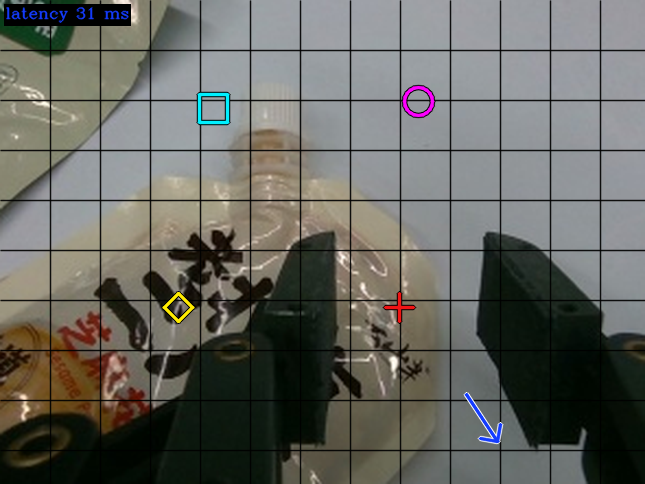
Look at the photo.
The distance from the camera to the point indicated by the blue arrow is 0.11 meters.
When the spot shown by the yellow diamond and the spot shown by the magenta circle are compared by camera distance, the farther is the spot shown by the magenta circle.
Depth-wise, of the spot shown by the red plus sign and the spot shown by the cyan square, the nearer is the spot shown by the red plus sign.
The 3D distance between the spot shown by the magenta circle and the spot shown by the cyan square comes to 0.07 meters.
